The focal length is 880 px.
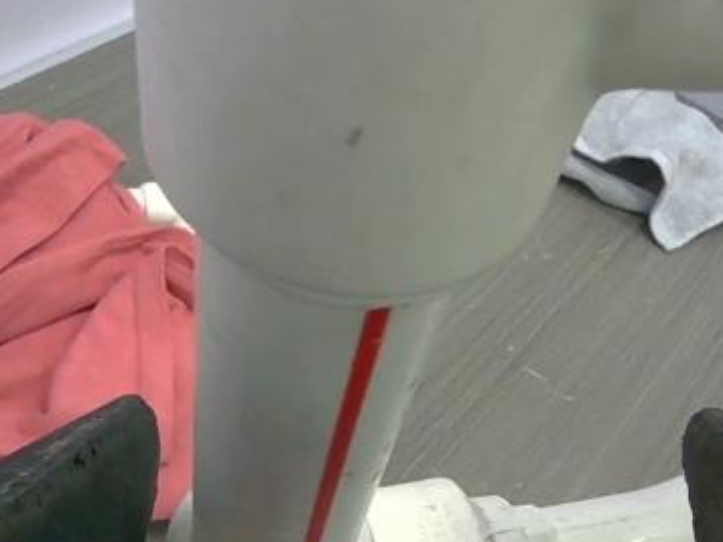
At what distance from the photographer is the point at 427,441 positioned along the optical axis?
0.528 metres

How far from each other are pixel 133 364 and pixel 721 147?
502 mm

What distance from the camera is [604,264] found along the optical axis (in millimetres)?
647

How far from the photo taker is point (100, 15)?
2.426 feet

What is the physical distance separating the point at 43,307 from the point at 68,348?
0.026 meters

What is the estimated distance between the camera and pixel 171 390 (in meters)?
0.482

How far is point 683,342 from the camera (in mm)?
609

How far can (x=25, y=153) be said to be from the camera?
0.546 meters

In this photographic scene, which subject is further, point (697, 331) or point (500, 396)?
point (697, 331)

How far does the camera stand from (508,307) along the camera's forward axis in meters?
0.607

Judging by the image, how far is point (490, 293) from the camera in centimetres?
61.1

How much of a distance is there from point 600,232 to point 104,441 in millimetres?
588

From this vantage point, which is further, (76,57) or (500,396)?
(76,57)

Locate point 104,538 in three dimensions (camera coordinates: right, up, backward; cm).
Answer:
(-3.6, -3.8, -12.6)

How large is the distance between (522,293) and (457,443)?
5.38 inches

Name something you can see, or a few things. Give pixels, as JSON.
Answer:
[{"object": "pipe", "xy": [303, 415]}]

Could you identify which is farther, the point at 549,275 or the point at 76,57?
the point at 76,57

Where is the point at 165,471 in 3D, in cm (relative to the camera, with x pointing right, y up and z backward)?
(-10.1, -10.5, -46.2)
